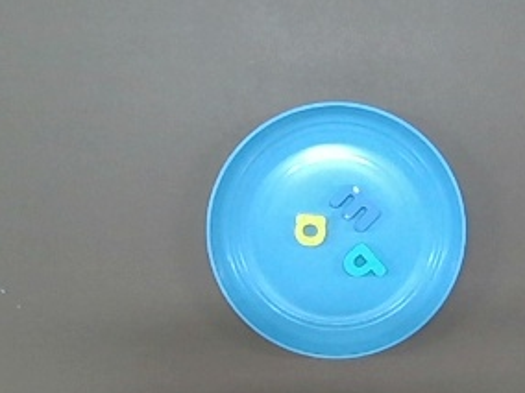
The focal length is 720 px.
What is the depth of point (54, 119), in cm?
55.8
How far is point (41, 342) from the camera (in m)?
0.579
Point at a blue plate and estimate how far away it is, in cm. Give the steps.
Position in the image: (337, 222)
Opposite edges: (207, 230), (464, 230)
Apparent span = 464 - 207 = 257 px
Physical span: about 19.6 cm
Depth = focal length * physical span / apparent span = 720 * 19.6 / 257 = 54.9 cm
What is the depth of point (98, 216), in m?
0.567
